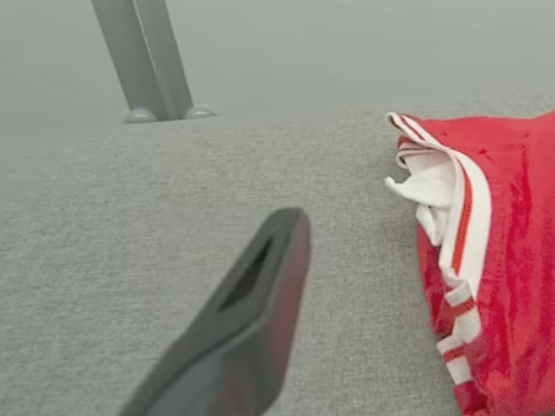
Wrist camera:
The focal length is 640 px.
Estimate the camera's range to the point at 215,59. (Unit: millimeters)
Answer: roughly 727 millimeters
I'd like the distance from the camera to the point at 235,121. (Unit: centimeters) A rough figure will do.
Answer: roughly 42 centimeters
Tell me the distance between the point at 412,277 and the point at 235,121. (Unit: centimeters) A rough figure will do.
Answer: roughly 20 centimeters
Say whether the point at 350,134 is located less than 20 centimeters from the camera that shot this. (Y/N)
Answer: N
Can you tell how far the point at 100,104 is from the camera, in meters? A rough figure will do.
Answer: roughly 0.79 meters
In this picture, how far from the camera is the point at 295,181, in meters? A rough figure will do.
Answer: roughly 0.35 meters
